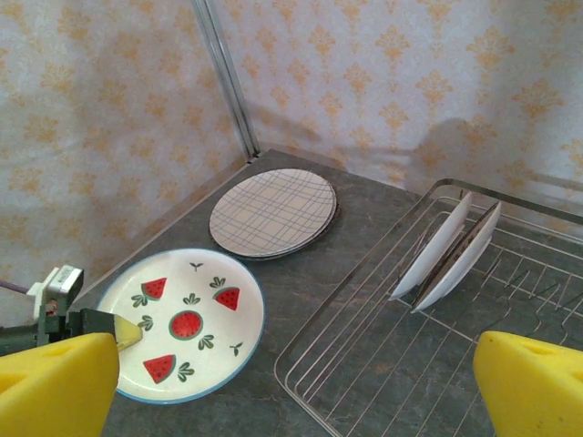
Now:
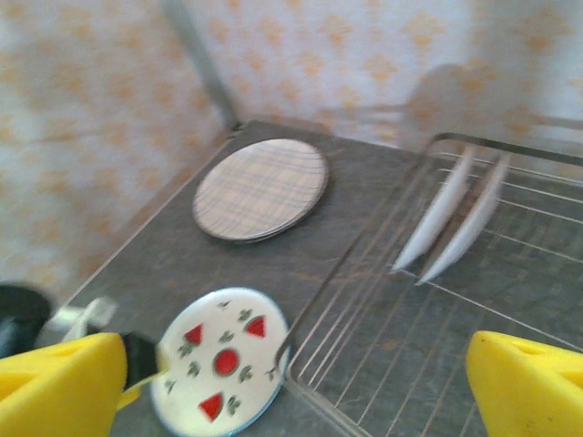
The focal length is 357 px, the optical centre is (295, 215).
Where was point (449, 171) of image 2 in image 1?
[449, 214]
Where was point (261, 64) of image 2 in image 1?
[286, 99]
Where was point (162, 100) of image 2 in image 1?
[191, 122]
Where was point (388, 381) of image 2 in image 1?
[377, 402]
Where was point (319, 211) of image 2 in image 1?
[325, 239]
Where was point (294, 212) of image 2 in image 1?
[303, 237]
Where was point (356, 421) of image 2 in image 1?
[344, 435]
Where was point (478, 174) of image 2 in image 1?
[475, 219]
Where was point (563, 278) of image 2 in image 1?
[547, 322]
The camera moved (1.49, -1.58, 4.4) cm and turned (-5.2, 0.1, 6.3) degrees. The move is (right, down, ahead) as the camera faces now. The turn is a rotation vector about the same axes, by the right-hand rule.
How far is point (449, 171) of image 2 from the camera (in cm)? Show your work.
In image 1: (449, 214)
Lens distortion: small
With the camera's turn undone = (449, 214) rotated by (5.2, -0.1, -6.3) degrees = (446, 165)
Disparity in y = 165 - 171 = -6 px, too small to triangulate
Estimated depth ~ 60.1 cm
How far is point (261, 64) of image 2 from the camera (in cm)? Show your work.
In image 1: (286, 99)
Lens distortion: small
With the camera's turn undone = (286, 99) rotated by (5.2, -0.1, -6.3) degrees = (270, 64)
Disparity in x = 270 - 261 = 9 px, too small to triangulate
Estimated depth ~ 72.8 cm
